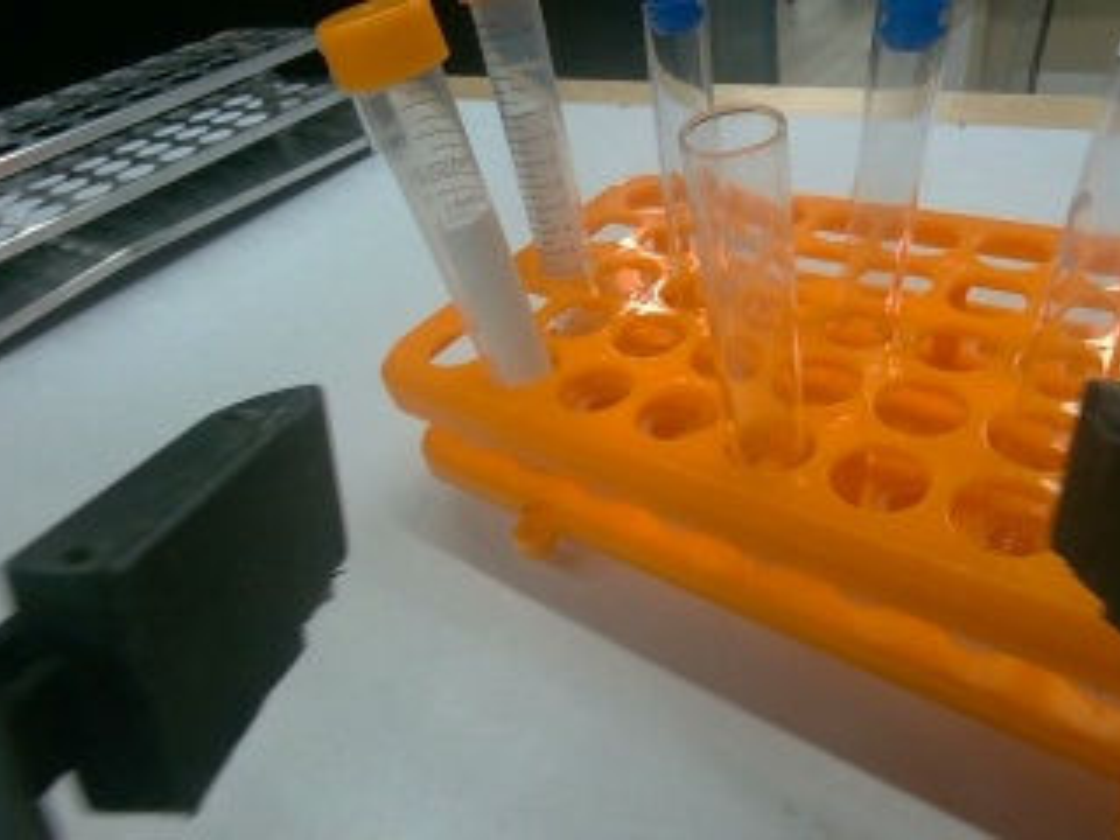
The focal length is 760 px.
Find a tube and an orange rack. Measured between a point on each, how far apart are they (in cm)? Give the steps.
Tube: pixel (764, 439), depth ≈ 14.0 cm
Orange rack: pixel (873, 551), depth ≈ 13.0 cm
Difference across the image ≈ 2.5 cm
Depth difference = 14.0 - 13.0 = 1.0 cm
Total distance = √(difference across the image² + depth difference²) = √(2.5² + 1.0²) = 2.7 cm
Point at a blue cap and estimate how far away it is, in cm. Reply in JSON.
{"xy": [915, 40], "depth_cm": 14.1}
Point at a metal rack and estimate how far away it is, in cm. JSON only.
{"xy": [64, 183], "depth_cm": 36.6}
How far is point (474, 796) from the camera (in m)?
0.157
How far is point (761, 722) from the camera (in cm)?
15.9
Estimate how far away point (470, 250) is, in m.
0.158
